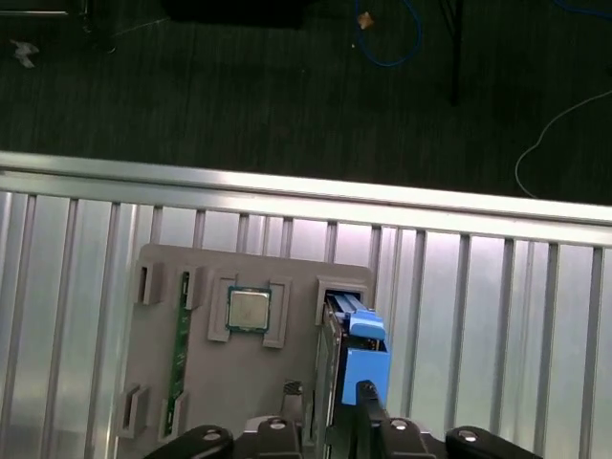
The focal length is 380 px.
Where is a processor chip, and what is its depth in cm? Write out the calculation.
Position in the image: (247, 303)
Edges: (247, 331), (250, 288)
Size in the image = √((250 - 247)² + (331 - 288)²) = 43 px
True size ≈ 3.6 cm
Depth = focal length · true size / size in the image = 380 · 3.6 / 43 = 31.8 cm
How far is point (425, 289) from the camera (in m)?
0.34
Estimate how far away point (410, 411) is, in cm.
33.2
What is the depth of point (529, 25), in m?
1.16
